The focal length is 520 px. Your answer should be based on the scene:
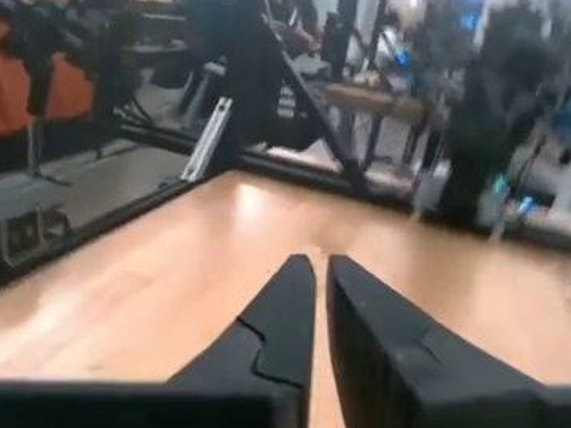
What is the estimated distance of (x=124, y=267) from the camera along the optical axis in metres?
0.483

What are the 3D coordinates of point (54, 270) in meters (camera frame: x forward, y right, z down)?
(0.458, -0.209, 0.051)

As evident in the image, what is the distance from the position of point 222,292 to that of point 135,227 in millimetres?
158

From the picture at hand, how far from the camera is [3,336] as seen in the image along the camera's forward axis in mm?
361

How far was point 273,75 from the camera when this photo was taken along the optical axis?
0.779m

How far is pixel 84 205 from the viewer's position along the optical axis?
0.577m

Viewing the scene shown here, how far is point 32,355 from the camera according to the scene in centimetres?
34.8

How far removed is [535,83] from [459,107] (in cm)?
8.6

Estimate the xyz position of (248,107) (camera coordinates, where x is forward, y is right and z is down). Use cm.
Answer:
(80.0, -5.9, -16.7)

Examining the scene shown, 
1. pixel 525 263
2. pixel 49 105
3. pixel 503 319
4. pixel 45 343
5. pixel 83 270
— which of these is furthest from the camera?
pixel 49 105

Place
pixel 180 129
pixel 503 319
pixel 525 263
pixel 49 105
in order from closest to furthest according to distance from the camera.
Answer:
pixel 503 319 < pixel 525 263 < pixel 49 105 < pixel 180 129

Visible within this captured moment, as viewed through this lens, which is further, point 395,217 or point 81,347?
point 395,217

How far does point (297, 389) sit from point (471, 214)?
727 millimetres

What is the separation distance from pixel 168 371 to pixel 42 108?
0.524 meters

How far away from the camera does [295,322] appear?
7.6 cm

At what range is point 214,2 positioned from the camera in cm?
80.7

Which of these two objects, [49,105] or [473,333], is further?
[49,105]

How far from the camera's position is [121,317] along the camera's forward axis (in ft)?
1.338

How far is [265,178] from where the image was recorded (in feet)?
2.707

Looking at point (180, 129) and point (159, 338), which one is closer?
point (159, 338)

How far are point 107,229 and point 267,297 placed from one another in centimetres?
50.7

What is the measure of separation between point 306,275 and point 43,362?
31.2cm

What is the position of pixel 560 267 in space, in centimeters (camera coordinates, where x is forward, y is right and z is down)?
(67.4, 35.3, 6.8)
